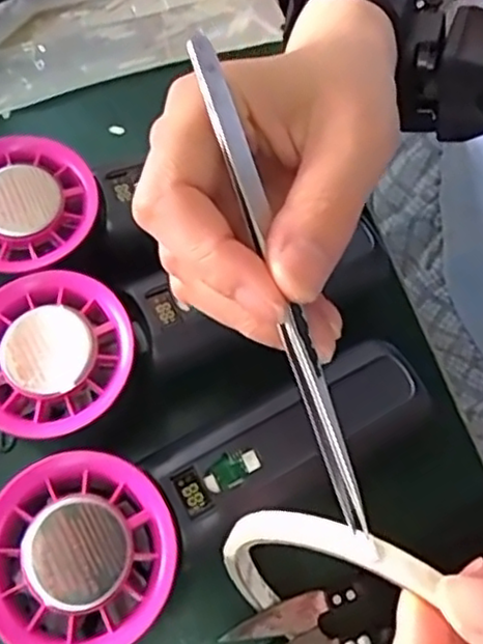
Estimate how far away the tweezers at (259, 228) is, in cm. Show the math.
Opposite edges: (195, 33), (364, 533)
Physical size parallel to the image plane ~ 13.6 cm
Apparent size = sqrt((364 - 195)**2 + (533 - 33)**2) = 528 px
Focal length ~ 710 px
Distance = focal length * physical size / apparent size = 710 * 13.6 / 528 = 18.3 cm
